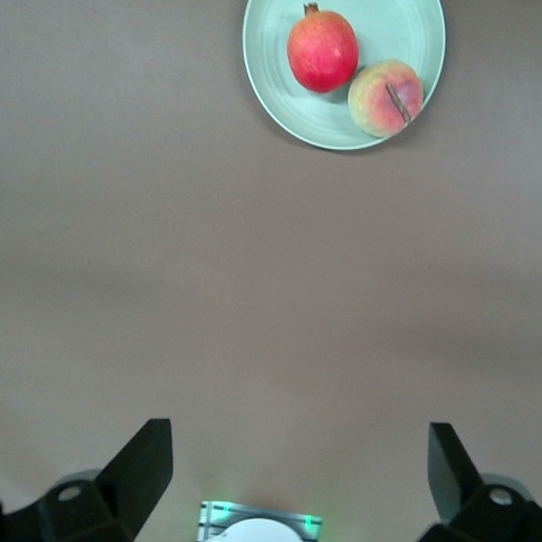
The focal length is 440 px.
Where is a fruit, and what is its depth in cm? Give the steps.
Pixel: (323, 51)
Edge pixels: (290, 35), (356, 67)
Size in pixels = sqrt((356 - 290)^2 + (67 - 35)^2) = 73 px
Actual size ≈ 7.6 cm
Depth = focal length * actual size / size in pixels = 440 * 7.6 / 73 = 45.8 cm
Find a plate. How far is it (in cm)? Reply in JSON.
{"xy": [403, 31], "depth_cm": 50.0}
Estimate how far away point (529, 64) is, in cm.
51.2
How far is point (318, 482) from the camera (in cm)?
68.0
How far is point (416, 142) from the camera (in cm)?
53.8
